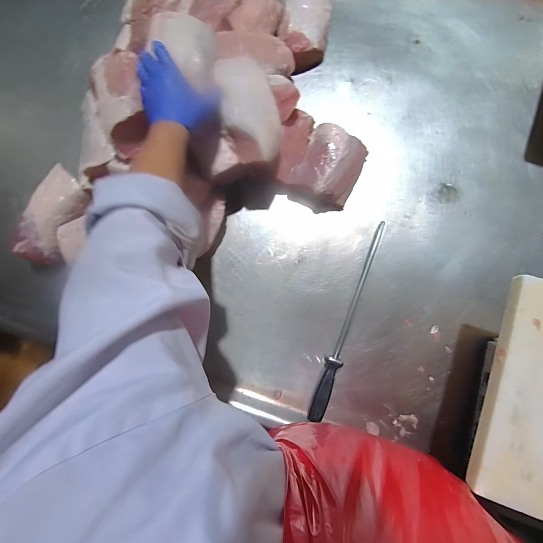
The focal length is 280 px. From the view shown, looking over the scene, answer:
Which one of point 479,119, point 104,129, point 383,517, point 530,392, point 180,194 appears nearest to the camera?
point 383,517

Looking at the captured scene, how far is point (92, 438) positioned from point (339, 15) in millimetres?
897

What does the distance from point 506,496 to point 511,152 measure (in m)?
0.615

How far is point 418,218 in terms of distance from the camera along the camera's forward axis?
1.950ft

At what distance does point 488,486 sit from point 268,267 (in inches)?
18.84

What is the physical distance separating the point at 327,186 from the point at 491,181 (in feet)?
1.147

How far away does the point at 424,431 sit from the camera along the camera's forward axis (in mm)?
554

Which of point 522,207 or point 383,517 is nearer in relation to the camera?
point 383,517

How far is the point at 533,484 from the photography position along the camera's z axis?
14.39 inches

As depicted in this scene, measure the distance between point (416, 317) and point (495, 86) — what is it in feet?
1.732

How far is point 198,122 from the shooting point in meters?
0.441

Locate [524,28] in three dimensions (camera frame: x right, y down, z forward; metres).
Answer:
(0.548, -0.525, 0.615)

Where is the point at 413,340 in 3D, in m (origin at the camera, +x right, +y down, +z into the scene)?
(0.283, 0.138, 0.568)

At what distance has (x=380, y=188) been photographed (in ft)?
1.989

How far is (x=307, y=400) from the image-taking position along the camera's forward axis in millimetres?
585

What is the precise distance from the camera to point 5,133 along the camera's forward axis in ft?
2.432

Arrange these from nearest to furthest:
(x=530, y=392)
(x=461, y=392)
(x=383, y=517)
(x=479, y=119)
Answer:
(x=383, y=517)
(x=530, y=392)
(x=461, y=392)
(x=479, y=119)

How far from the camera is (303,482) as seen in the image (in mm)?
237

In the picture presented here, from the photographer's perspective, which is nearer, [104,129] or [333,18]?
[104,129]

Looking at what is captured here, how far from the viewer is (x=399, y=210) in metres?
0.597

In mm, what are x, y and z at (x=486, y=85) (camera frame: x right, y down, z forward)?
(466, -403, 616)

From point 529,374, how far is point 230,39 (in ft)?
2.470

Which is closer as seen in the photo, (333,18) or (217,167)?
(217,167)
